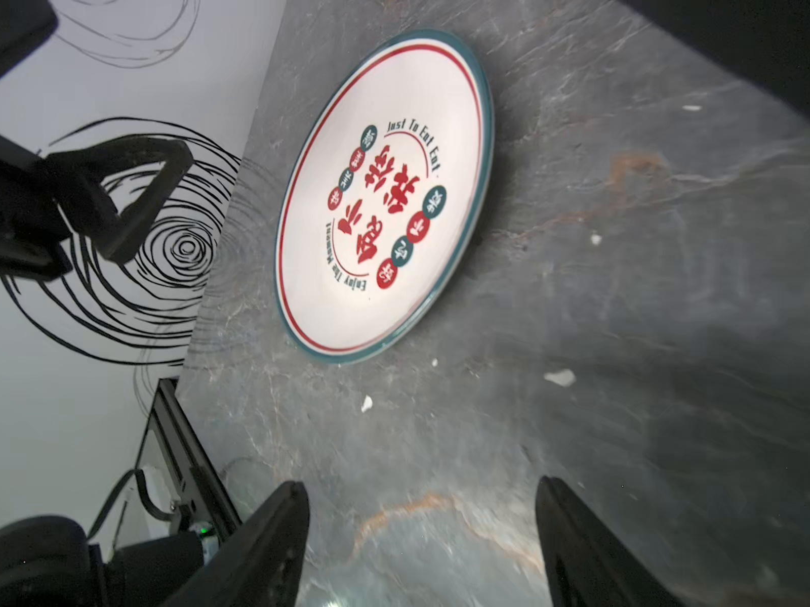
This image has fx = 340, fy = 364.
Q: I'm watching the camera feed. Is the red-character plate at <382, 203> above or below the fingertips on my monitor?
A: The red-character plate at <382, 203> appears above the fingertips in the 2D image.
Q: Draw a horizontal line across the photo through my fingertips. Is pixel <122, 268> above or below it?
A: In the photo, pixel <122, 268> is above the fingertips.
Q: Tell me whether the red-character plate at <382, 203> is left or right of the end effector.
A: Left, that's it.
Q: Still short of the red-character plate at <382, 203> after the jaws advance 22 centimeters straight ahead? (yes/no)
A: No.
